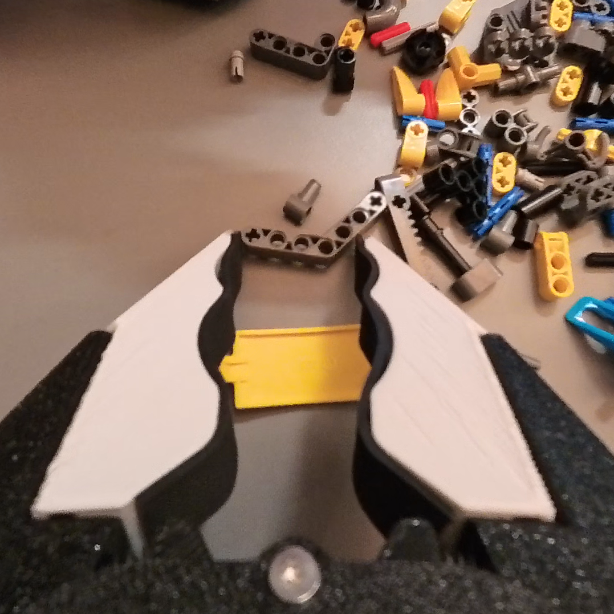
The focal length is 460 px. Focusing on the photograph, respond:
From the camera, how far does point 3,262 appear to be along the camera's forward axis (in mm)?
157

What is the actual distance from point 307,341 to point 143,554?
90 millimetres

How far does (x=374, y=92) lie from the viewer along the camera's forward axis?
0.17 m

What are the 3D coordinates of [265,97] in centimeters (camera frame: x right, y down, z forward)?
(-1.6, -8.1, 17.0)

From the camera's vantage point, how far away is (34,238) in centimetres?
15.9

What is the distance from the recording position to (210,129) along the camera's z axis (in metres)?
0.17

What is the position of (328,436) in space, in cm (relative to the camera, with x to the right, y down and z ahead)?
(0.6, 4.0, 14.8)

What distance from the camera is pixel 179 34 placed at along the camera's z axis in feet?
0.57

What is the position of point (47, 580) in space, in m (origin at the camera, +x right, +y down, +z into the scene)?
(-0.031, 0.032, 0.057)

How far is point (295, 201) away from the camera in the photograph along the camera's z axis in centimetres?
15.3

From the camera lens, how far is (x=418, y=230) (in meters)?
0.16

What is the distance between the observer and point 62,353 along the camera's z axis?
152 millimetres

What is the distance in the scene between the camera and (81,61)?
17.2cm
